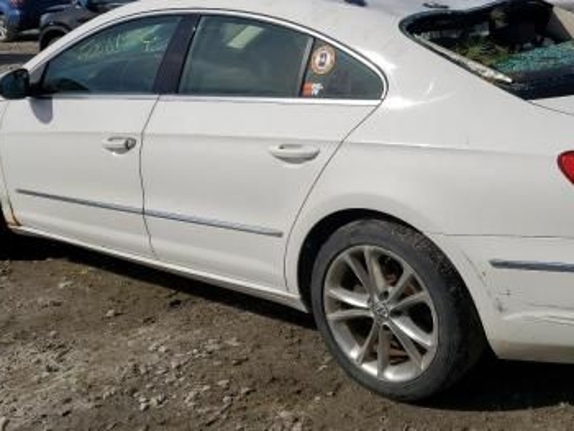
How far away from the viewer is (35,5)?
64.3 ft

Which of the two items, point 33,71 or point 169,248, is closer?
point 169,248

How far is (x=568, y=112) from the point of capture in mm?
2672

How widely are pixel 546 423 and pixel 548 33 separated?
178 centimetres

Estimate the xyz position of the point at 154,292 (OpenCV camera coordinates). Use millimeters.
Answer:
(-667, 388, 4418)

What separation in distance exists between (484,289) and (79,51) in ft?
8.46

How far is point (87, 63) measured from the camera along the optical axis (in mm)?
4341

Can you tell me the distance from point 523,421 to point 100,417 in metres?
1.56

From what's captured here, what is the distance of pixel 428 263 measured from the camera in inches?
112

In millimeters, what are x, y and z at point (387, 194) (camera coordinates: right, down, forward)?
(345, -73, 2887)

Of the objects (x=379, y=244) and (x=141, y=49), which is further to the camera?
(x=141, y=49)

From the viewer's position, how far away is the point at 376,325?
3.15 meters

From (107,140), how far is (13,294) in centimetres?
114

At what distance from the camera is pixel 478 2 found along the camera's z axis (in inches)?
139

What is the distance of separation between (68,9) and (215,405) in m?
10.6

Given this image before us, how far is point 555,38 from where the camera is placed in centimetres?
375

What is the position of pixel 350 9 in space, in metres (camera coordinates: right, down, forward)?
(0.25, -0.82, 3.32)

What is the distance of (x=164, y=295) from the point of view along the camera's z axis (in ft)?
14.3

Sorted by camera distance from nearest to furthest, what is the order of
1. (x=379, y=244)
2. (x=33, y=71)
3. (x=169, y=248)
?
(x=379, y=244) < (x=169, y=248) < (x=33, y=71)

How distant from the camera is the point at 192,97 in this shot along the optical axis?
12.1ft

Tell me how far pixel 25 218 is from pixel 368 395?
2309mm

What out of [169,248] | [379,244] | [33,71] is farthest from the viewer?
[33,71]

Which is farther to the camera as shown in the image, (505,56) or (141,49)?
(141,49)
